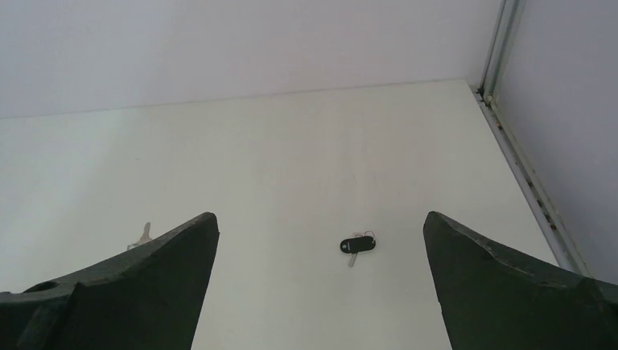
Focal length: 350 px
Between point (112, 140) and point (319, 289), which is further from where the shot was taken? Answer: Point (112, 140).
Camera distance of point (129, 130)? A rough figure will do. Answer: Approximately 72 centimeters.
Point (4, 232) — depth? A rough figure will do. Answer: Approximately 57 centimeters.
How far does the camera sit from point (131, 212)? A rough figure will do. Answer: Approximately 57 centimeters.
Using depth, how far is point (4, 232) from point (131, 212)? A rough figure will do. Answer: Approximately 21 centimeters.
what depth is point (553, 247) at
A rough figure will do. Answer: Approximately 43 centimeters.
